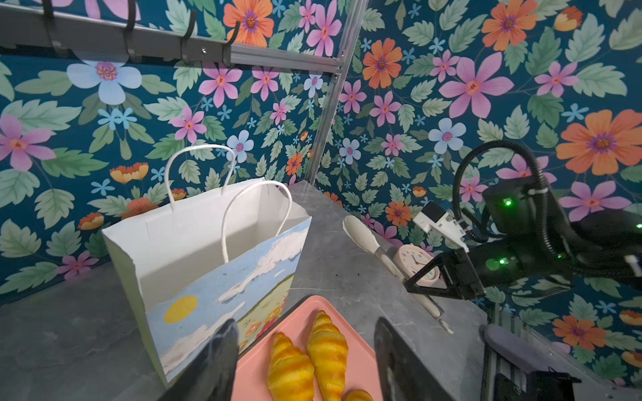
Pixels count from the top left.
**Question:** If you counted objects on each side of the photo's vertical midline, which side's count, left or right, would leave out the bag seen at x=204, y=280?
**Answer:** Right.

**Question:** If the bag seen at x=204, y=280 were pushed a little toward the left edge of the frame, would it get farther from the centre?
**Answer:** Yes.

